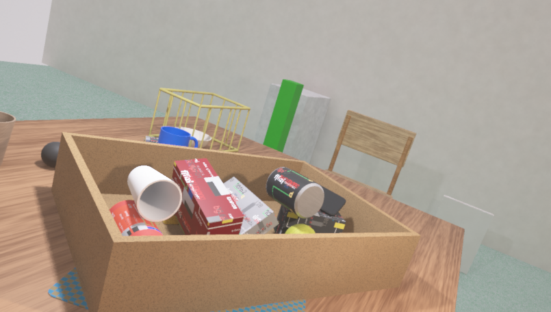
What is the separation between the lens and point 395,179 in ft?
8.248

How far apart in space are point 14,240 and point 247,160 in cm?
52.5

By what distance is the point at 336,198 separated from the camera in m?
0.965

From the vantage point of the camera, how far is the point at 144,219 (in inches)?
26.74

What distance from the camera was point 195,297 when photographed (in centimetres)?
60.0

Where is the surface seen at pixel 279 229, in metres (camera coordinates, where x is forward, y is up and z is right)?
(0.920, -0.157, 0.009)

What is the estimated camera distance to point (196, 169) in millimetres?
791

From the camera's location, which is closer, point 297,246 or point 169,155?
point 297,246

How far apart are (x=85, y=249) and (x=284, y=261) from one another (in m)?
0.289

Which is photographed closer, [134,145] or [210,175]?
[210,175]

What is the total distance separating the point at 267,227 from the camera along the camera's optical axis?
2.770ft

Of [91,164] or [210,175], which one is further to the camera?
[91,164]

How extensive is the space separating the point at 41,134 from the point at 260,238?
77.2 centimetres

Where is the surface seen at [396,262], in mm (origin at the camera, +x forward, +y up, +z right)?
(847, -210, 237)

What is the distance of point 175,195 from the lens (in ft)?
2.333

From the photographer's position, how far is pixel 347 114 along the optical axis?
102.01 inches

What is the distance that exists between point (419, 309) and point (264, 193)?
465 millimetres
